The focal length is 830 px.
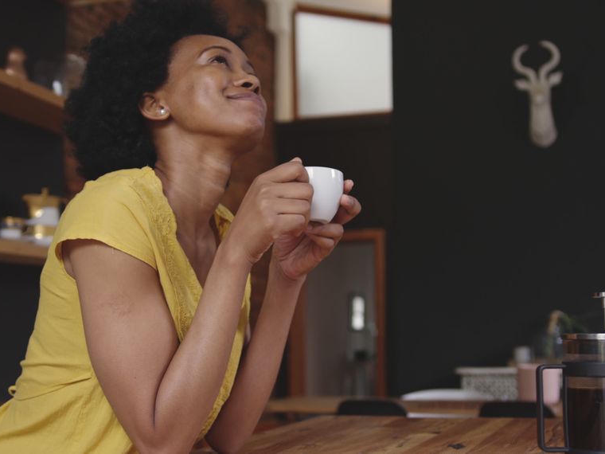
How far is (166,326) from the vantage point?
99 centimetres

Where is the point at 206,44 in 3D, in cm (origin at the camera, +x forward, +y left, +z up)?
(131, 15, 29)

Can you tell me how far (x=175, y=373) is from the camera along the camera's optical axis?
0.94m

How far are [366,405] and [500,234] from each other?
2.07 metres

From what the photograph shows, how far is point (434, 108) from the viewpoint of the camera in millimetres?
5351

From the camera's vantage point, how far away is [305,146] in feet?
27.9

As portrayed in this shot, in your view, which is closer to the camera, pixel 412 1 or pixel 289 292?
pixel 289 292

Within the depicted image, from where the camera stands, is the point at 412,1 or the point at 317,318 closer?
the point at 412,1

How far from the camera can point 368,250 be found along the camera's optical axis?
10.2 m

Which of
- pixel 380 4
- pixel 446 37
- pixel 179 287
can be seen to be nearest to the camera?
pixel 179 287

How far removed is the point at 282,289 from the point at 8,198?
7.79ft

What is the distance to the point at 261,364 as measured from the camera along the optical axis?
1.26m

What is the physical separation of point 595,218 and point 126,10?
11.0 feet

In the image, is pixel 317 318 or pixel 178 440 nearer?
pixel 178 440

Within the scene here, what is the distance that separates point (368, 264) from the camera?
33.5 ft

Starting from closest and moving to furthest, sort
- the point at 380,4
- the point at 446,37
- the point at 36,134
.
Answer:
the point at 36,134
the point at 446,37
the point at 380,4

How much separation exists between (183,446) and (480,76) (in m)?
4.64

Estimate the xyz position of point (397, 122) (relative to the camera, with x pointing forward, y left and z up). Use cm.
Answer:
(543, -63, 69)

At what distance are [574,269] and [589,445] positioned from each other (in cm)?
410

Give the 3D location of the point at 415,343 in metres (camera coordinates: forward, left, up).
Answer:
(5.26, -0.72, -0.74)

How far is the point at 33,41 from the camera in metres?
3.56

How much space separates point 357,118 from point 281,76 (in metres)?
1.01

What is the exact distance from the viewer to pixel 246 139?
3.98ft
